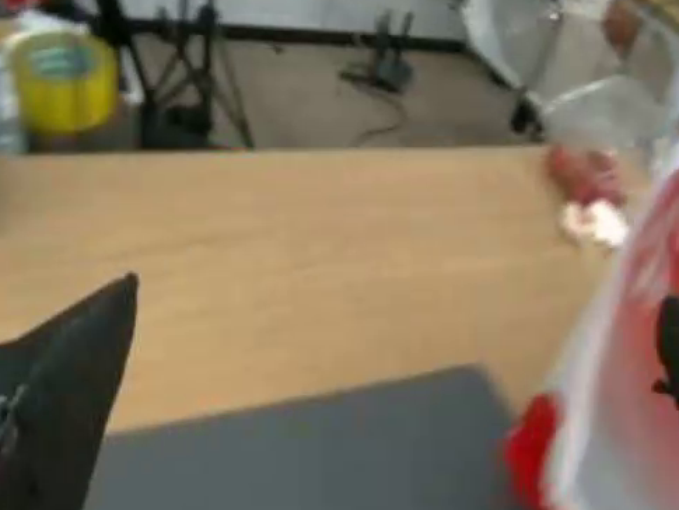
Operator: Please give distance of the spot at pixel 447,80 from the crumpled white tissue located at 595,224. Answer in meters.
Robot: 2.458 meters
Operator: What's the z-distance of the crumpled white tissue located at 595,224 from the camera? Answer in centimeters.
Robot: 73.2 centimeters
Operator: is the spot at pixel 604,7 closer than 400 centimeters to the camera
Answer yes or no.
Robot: yes
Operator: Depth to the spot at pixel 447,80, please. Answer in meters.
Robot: 3.114 meters
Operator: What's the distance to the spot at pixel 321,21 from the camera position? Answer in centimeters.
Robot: 312.8 centimeters
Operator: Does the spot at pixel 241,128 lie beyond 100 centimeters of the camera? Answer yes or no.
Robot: yes
